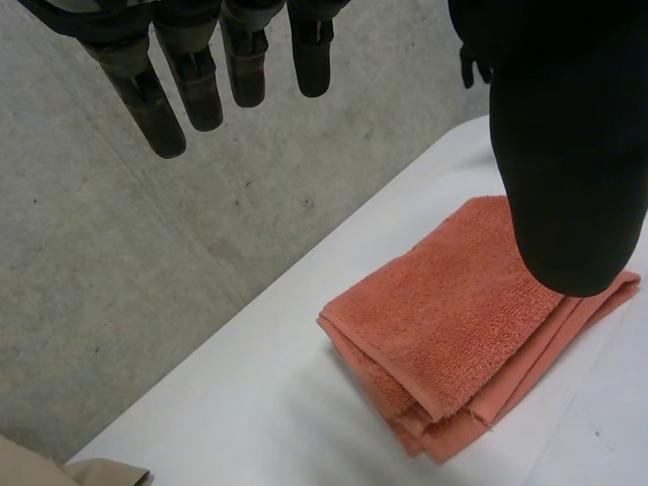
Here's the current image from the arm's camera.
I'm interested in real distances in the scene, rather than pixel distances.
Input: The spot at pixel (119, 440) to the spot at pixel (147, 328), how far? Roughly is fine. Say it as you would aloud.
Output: sixteen centimetres
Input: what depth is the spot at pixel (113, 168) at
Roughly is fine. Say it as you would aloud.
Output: fifty-nine centimetres
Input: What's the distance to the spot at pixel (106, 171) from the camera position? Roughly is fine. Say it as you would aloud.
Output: fifty-nine centimetres
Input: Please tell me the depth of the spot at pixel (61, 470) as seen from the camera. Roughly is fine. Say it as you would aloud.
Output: thirty-five centimetres
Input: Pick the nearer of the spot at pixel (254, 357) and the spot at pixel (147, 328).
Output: the spot at pixel (254, 357)
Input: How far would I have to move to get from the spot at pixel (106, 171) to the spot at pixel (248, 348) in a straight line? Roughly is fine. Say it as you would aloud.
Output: thirty-four centimetres
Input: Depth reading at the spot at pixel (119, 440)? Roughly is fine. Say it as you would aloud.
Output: fifty-two centimetres
